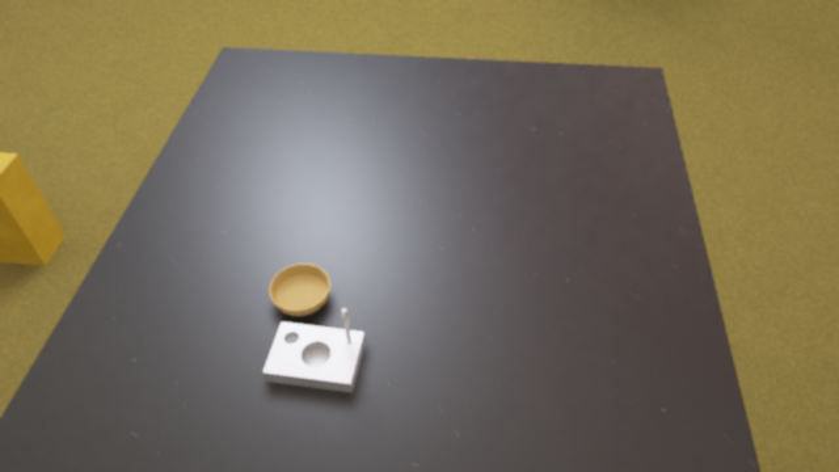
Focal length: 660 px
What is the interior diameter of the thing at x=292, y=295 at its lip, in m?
0.067 metres

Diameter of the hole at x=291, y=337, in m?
0.017 metres

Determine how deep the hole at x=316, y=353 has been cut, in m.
0.014 metres

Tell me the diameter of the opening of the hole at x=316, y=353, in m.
0.033 metres

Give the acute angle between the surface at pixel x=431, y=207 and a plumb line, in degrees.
90°

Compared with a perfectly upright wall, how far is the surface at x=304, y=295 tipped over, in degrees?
90°

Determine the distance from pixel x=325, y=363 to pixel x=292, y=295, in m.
0.114 metres

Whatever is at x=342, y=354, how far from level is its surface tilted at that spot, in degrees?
0°

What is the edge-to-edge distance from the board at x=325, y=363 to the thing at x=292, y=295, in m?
0.016 metres

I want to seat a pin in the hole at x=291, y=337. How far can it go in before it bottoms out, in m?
0.009 metres

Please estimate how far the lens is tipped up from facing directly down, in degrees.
43°

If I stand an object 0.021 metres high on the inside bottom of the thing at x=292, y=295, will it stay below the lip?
no

